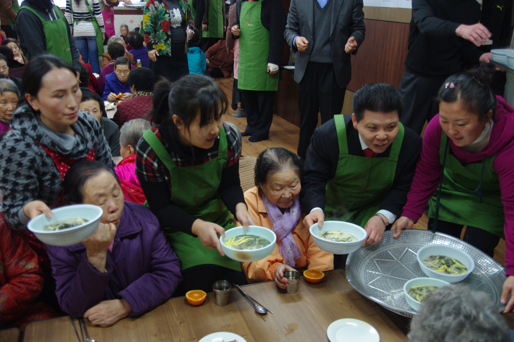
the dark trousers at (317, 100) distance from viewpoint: 3.4 metres
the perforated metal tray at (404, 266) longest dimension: 0.5 metres
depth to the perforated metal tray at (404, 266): 1.6 metres
